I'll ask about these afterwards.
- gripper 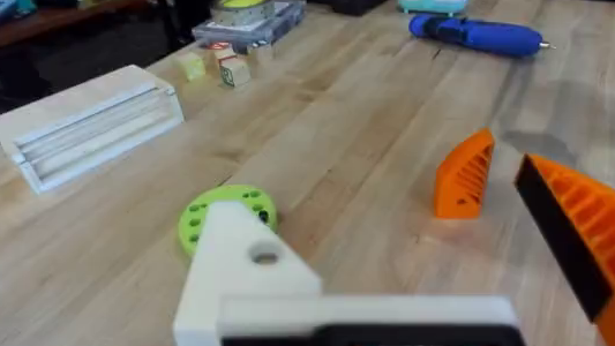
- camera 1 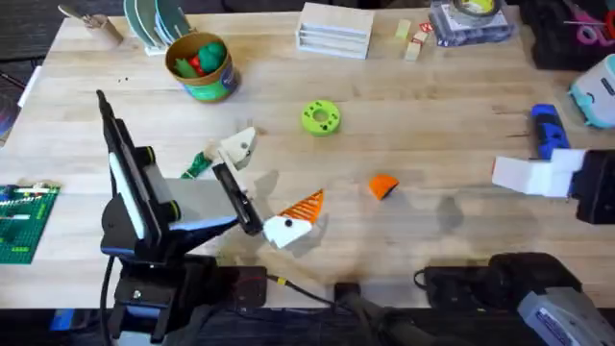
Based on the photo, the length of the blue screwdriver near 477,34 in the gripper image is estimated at 21 centimeters.
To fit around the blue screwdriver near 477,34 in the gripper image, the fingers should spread 4 centimeters.
